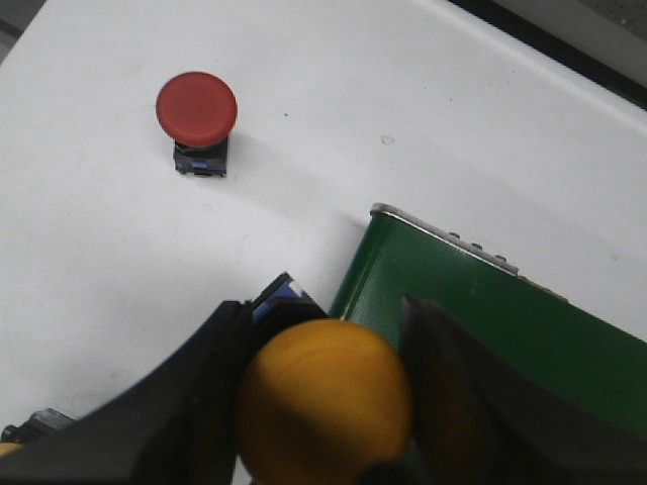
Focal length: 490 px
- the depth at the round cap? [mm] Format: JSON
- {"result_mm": 242}
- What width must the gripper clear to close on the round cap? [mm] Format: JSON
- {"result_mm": 38}
